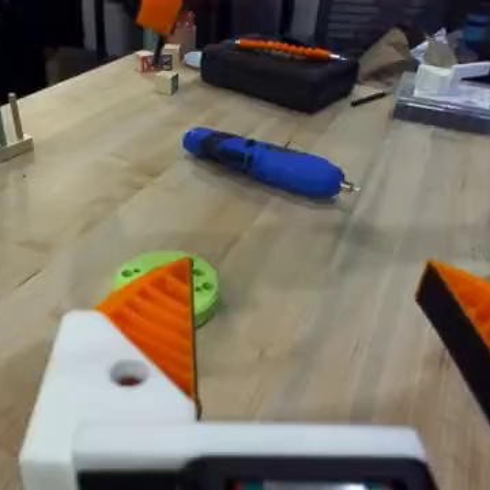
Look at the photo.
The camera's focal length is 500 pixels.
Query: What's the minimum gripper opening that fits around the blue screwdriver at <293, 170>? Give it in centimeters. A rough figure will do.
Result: 4 centimeters
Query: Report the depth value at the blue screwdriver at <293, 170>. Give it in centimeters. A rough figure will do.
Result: 56 centimeters
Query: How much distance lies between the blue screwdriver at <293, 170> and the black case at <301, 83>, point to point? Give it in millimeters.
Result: 273 millimeters
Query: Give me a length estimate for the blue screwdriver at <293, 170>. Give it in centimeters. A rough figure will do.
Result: 22 centimeters
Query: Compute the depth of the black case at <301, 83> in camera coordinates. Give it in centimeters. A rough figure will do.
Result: 77 centimeters
